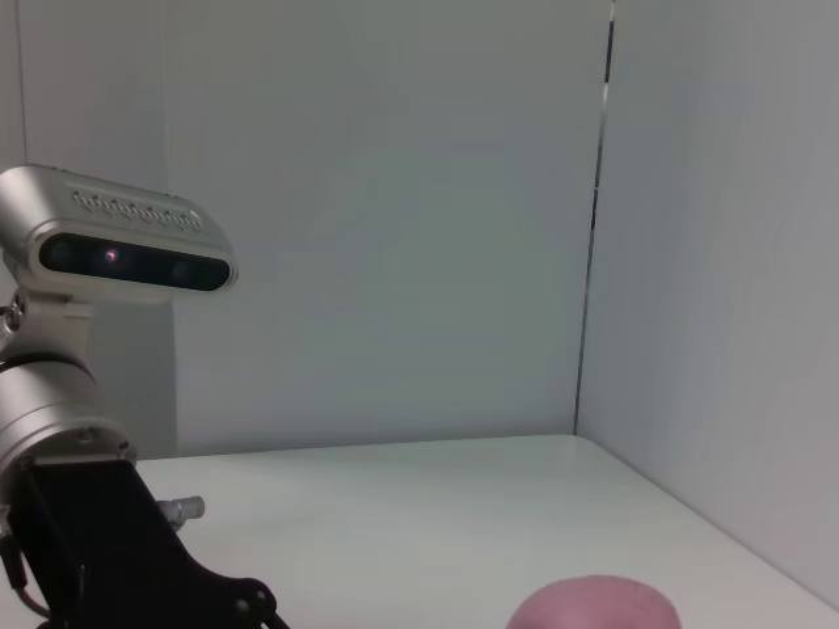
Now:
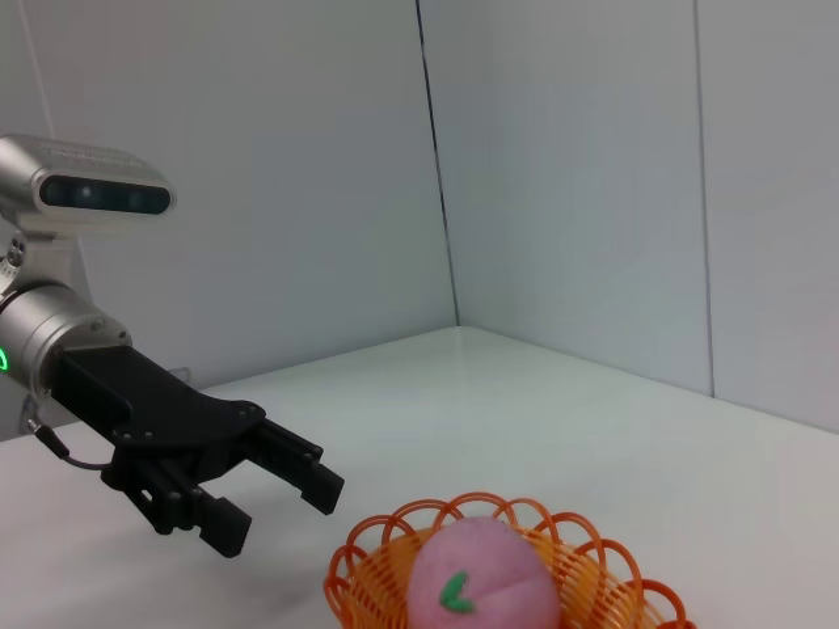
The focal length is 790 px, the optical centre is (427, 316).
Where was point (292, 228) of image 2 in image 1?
[406, 287]
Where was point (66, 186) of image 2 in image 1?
[82, 247]
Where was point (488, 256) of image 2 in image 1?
[629, 367]
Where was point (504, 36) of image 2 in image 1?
[709, 114]
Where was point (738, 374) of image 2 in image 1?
out of view
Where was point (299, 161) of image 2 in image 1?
[429, 214]
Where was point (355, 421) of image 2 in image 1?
[423, 556]
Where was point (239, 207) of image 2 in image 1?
[351, 254]
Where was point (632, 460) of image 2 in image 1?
out of view
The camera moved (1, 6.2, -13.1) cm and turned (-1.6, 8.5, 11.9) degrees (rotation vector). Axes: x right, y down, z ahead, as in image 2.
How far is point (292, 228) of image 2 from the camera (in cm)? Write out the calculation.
Match in image 1: (406, 287)
Lens distortion: small
Corrected for the turn = (406, 287) rotated by (1.6, -8.5, -11.9) degrees = (280, 282)
Shift in y = 282 - 228 = 54 px
Pixels from centre = 282 - 316 = -34 px
Depth = (focal length × move down - pixels from centre × move ahead) / shift = (790 × 6.2 - (-34) × (-13.1)) / 54 = (4898 - 445.4) / 54 = 4452.6 / 54 = 82.5 cm
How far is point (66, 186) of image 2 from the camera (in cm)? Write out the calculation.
Match in image 1: (82, 247)
Lens distortion: small
Corrected for the turn = (82, 247) rotated by (1.6, -8.5, -11.9) degrees = (-78, 310)
Shift in x = -78 - 66 = -144 px
Pixels from centre = -78 - 427 = -505 px
Depth = (focal length × move right - pixels from centre × move ahead) / shift = (790 × 1 - (-505) × (-13.1)) / (-144) = (790 - 6615.5) / (-144) = -5825.5 / (-144) = 40.5 cm
